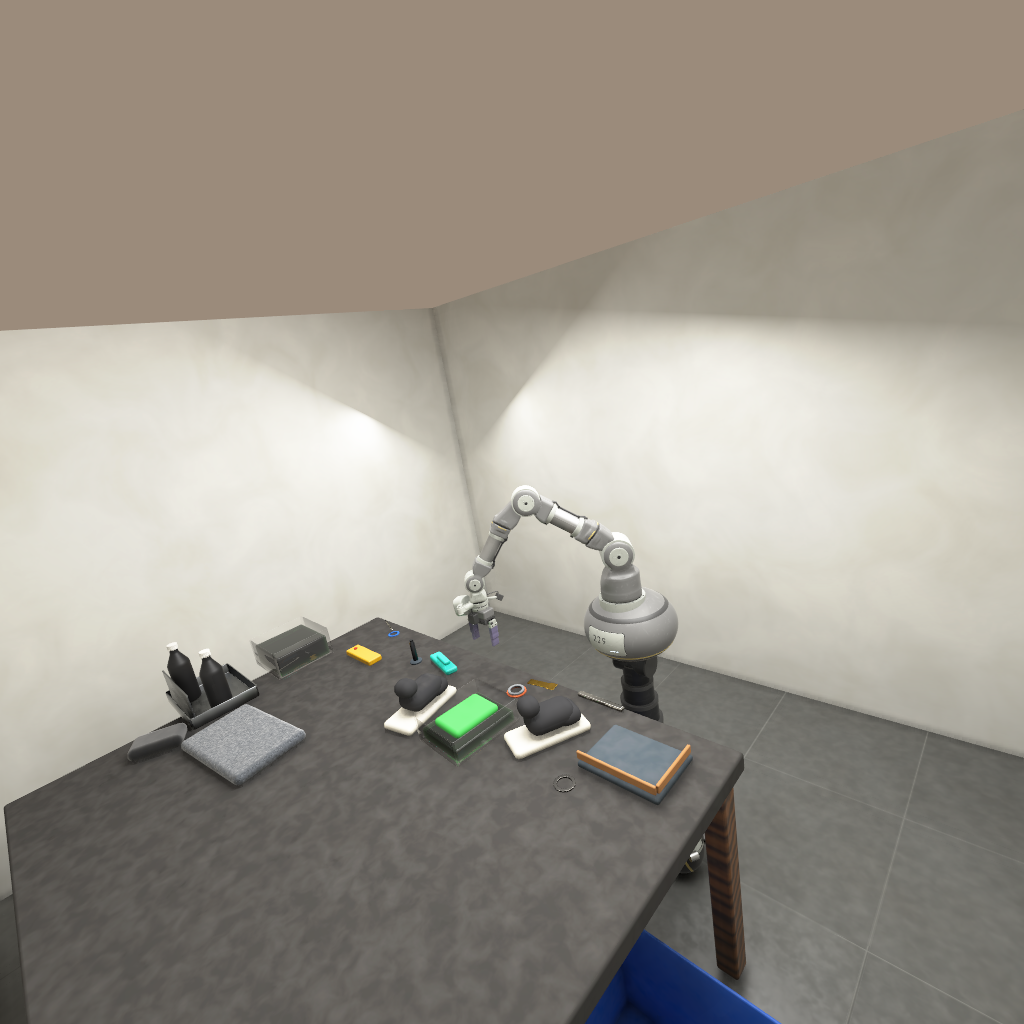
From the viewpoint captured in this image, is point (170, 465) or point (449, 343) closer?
point (170, 465)

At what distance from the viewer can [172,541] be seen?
2771 mm

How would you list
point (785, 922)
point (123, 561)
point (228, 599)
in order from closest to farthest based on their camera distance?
1. point (785, 922)
2. point (123, 561)
3. point (228, 599)

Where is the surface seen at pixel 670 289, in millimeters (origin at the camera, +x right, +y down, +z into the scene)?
(781, -1097, 2628)

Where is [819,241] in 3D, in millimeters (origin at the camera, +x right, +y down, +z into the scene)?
(1244, -1095, 2158)

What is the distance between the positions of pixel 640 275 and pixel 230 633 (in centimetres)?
294.1

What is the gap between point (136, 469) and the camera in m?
2.641

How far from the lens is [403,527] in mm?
3783

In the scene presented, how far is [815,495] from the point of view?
8.055 ft

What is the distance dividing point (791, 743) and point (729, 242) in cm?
231.4

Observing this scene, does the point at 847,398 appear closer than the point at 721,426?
Yes

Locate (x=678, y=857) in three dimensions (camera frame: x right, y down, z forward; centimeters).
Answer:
(38.3, 79.4, 122.6)

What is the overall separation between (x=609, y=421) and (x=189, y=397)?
2274 millimetres

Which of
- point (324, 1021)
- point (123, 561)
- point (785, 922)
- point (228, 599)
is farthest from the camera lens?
point (228, 599)

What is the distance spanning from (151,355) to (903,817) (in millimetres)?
3876

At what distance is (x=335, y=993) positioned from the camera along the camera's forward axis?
1059 millimetres

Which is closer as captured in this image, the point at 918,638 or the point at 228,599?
the point at 918,638

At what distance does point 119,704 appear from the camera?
104.39 inches

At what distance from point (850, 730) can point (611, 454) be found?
181.7 cm

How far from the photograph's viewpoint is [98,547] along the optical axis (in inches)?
100.51

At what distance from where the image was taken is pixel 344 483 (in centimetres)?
344.0

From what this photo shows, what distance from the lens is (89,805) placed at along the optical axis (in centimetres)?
173.4

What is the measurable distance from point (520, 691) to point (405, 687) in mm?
409
